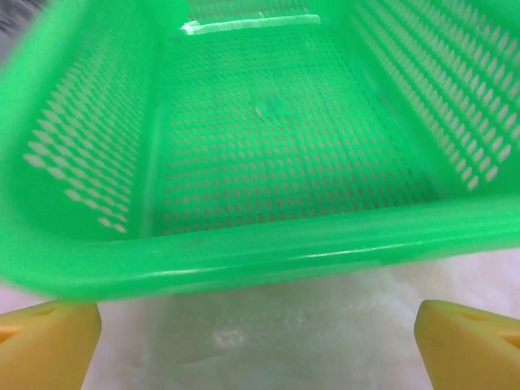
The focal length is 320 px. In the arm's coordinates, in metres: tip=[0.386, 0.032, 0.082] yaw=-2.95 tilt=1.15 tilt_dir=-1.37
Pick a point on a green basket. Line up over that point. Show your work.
Green basket: at (196, 145)
Going straight down, the gripper lands at: (261, 373)
Error right in the image ≈ -0.049 m
Error up in the image ≈ 0.158 m
Image right, in the arm's axes = (cos(yaw), sin(yaw)) = (cos(-2.95), sin(-2.95)) = (-0.982, -0.190)
Image up, in the arm's axes = (-sin(yaw), cos(yaw)) = (0.190, -0.982)
Move = error right · image right + error up · image up = -0.049 · (-0.982, -0.190) + 0.158 · (0.190, -0.982) = (0.078, -0.146) m
Goal = tip + move = (0.386, 0.032) + (0.078, -0.146) = (0.464, -0.114) m
Length of the move = √(0.078² + (-0.146)²) = 0.166 m
Already lined up (within 0.02 m)? 0.166 ≥ 0.02, so no
